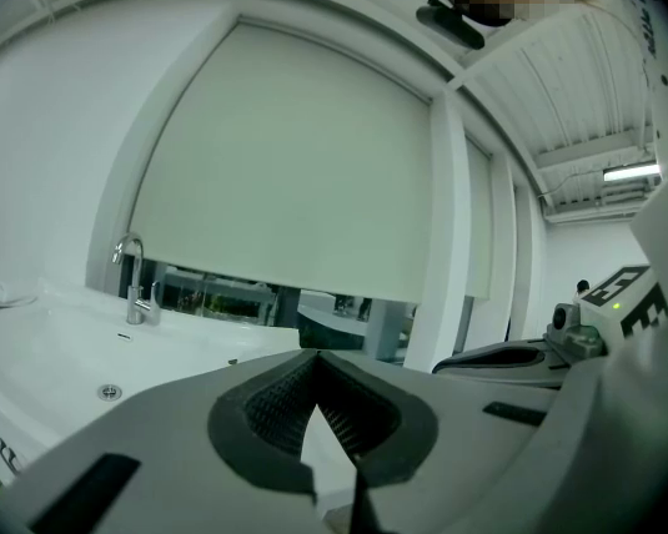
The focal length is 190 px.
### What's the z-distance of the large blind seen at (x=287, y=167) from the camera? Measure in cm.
75.8 centimetres

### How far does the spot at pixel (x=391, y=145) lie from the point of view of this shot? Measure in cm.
100.2 centimetres

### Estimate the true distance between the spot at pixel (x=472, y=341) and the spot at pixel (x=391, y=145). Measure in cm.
196.7 centimetres

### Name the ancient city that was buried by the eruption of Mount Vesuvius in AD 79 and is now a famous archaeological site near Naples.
The city was Pompeii.

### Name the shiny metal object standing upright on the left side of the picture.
It is a chrome faucet.

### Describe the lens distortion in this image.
The image has a strong wide-angle, fisheye look that makes straight edges appear curved.

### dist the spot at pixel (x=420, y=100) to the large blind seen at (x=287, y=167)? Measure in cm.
133.7 centimetres

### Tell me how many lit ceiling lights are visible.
Just one.

